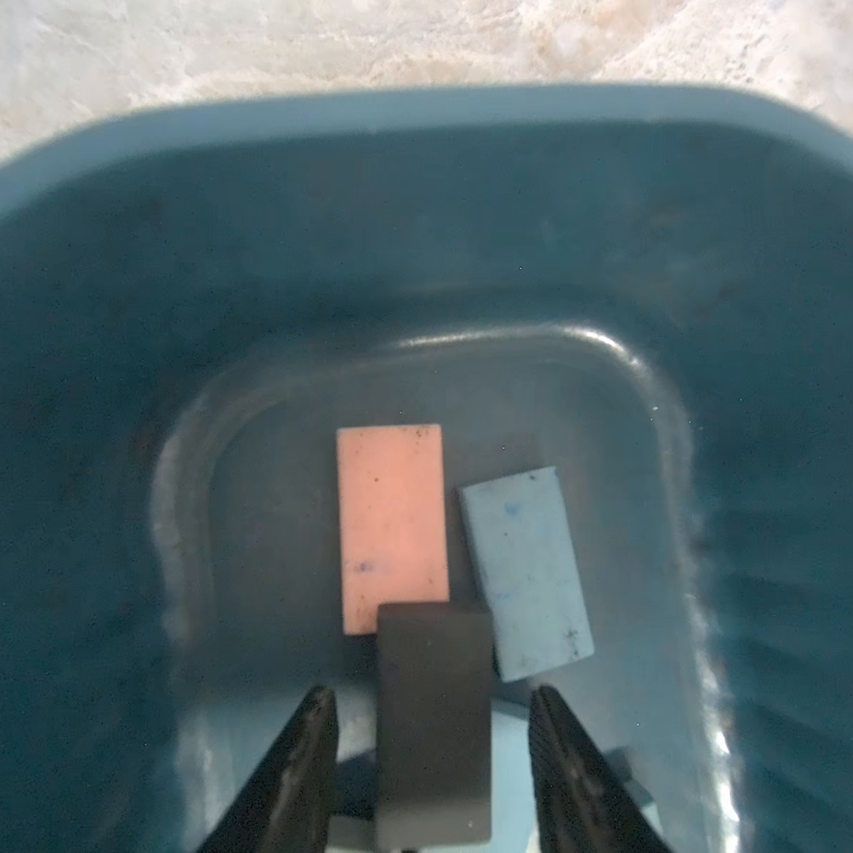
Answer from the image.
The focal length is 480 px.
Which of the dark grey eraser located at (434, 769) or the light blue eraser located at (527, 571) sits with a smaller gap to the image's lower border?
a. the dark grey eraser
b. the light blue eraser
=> a. the dark grey eraser
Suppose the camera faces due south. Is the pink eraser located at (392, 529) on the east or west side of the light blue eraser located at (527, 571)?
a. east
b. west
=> a. east
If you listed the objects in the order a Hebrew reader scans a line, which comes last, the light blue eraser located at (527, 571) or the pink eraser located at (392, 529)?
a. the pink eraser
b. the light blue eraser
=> a. the pink eraser
